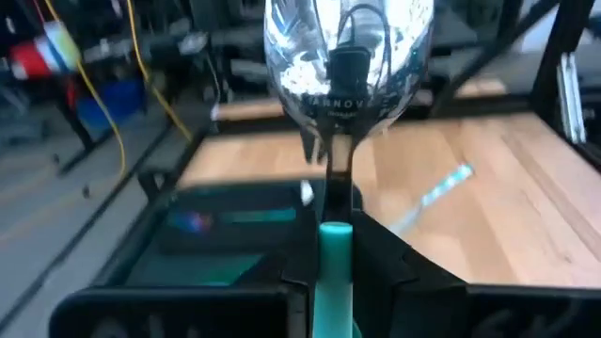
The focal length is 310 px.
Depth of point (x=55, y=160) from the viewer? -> 266.7 centimetres
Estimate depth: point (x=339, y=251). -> 8.5 centimetres
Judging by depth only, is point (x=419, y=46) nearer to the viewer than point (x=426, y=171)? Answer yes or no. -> Yes
